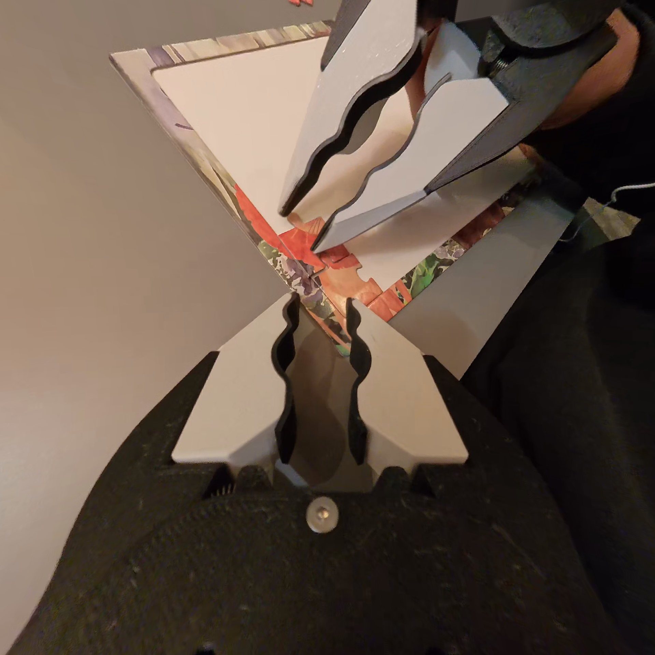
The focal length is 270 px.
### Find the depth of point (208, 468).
Approx. 62 millimetres.

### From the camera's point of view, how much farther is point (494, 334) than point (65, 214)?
Approx. 69 millimetres.

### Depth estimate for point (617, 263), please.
Approx. 195 millimetres.

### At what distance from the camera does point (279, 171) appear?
Approx. 174 millimetres.

